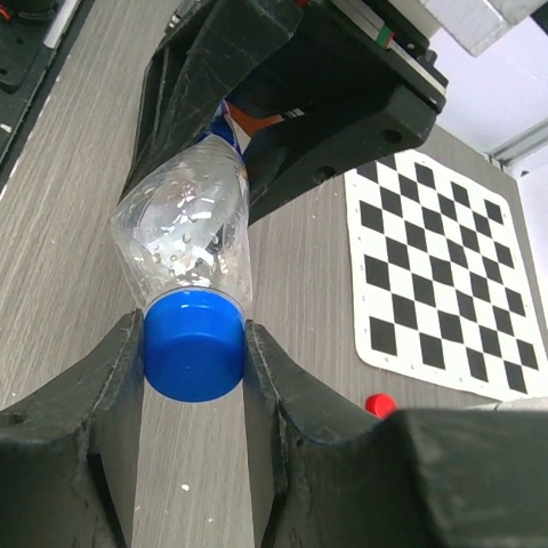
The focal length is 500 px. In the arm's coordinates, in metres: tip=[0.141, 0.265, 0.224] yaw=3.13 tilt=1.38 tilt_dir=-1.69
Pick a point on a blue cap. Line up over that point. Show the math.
Blue cap: at (193, 319)
Going straight down, the gripper lands at: (194, 331)
Gap right in the image ≈ -0.007 m
Gap up in the image ≈ -0.001 m
Image right, in the arm's axes = (cos(yaw), sin(yaw)) = (cos(3.13), sin(3.13)) = (-1.000, 0.012)
Image up, in the arm's axes = (-sin(yaw), cos(yaw)) = (-0.012, -1.000)
Move = gap right · image right + gap up · image up = -0.007 · (-1.000, 0.012) + (-0.001) · (-0.012, -1.000) = (0.007, 0.001) m
Target = tip + move = (0.141, 0.265) + (0.007, 0.001) = (0.148, 0.266) m
Length of the move = √(0.007² + 0.001²) = 0.007 m
Lined up before the move (within 0.02 m)? 0.007 < 0.02, so yes
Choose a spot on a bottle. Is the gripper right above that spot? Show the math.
Bottle: at (179, 219)
Going straight down, the gripper lands at: (194, 331)
Gap right in the image ≈ -0.004 m
Gap up in the image ≈ 0.041 m
Image right, in the arm's axes = (cos(yaw), sin(yaw)) = (cos(3.13), sin(3.13)) = (-1.000, 0.012)
Image up, in the arm's axes = (-sin(yaw), cos(yaw)) = (-0.012, -1.000)
Move = gap right · image right + gap up · image up = -0.004 · (-1.000, 0.012) + 0.041 · (-0.012, -1.000) = (0.004, -0.041) m
Target = tip + move = (0.141, 0.265) + (0.004, -0.041) = (0.145, 0.224) m
Length of the move = √(0.004² + (-0.041)²) = 0.041 m
Lined up (within 0.02 m)? 0.041 ≥ 0.02, so no
